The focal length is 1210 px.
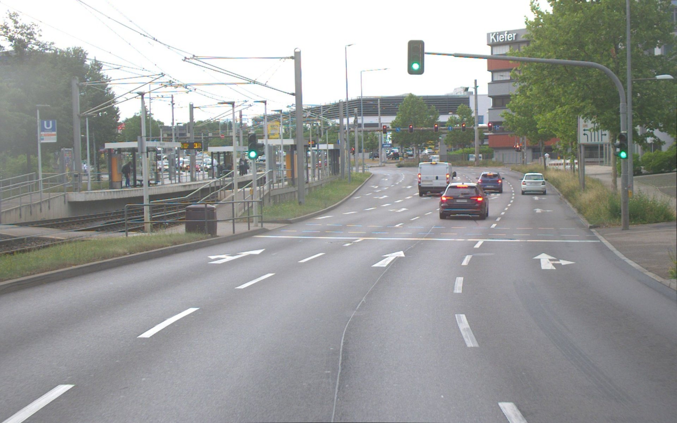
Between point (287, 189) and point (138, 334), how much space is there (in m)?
46.0

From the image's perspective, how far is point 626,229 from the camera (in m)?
38.8

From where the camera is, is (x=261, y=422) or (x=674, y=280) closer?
(x=261, y=422)

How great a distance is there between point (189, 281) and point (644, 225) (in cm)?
2348

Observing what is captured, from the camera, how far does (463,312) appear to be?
15.1m

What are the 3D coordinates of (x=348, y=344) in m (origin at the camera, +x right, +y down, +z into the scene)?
(0.12, 1.35, 11.94)

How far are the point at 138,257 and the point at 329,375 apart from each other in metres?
13.6

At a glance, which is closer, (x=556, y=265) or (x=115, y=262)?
(x=115, y=262)

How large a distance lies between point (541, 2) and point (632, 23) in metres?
3.81

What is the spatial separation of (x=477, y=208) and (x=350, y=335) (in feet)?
110

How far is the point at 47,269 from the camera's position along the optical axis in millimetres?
19375

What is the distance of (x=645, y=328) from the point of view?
1369cm

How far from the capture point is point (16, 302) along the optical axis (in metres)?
15.7

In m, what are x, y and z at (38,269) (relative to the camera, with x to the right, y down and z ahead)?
(-4.76, 0.99, 19.35)

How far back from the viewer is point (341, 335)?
41.2 ft

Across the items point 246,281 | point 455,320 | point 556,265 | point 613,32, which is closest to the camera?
point 455,320

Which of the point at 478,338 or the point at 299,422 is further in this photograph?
the point at 478,338

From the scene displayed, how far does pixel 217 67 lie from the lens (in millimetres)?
56436

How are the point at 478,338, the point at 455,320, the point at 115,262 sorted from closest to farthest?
the point at 478,338 < the point at 455,320 < the point at 115,262

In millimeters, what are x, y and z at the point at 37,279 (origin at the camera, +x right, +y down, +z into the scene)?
(-4396, 1051, 17783)

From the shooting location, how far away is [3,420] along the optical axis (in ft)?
26.1

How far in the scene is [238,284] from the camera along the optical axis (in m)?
18.9

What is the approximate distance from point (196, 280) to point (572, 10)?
34.1 meters
